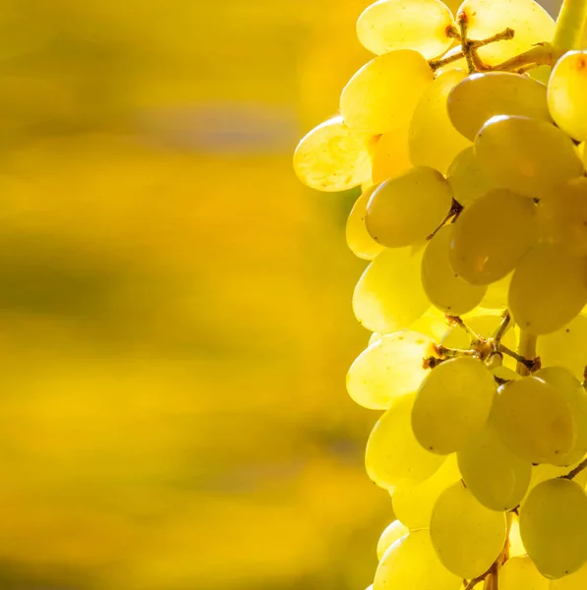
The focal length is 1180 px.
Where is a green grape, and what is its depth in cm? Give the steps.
Location: (526, 154)
Endpoints: (475, 140), (582, 171)
Size in the image = √((582 − 475)² + (171 − 140)²) = 111 px
True size ≈ 2.4 cm
Depth = focal length × true size ÷ size in the image = 1180 × 2.4 ÷ 111 = 25.5 cm
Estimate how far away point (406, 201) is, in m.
0.276
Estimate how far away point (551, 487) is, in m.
0.268
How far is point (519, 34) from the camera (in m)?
0.310
